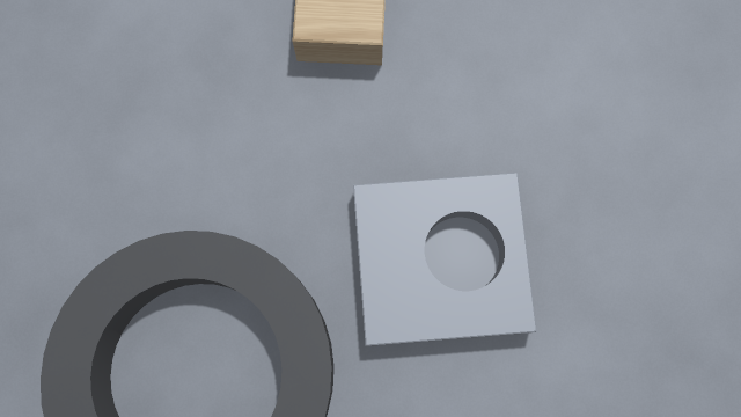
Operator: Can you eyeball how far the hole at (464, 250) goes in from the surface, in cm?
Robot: 1.4 centimeters.
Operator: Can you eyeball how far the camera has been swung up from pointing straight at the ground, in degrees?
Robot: 11 degrees.
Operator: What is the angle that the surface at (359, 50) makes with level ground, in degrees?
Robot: 90 degrees.
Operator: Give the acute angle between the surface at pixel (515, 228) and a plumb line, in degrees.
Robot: 90 degrees.
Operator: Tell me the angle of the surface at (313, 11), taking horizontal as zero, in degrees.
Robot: 0 degrees.
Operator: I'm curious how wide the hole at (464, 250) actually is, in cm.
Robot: 3.4 centimeters.
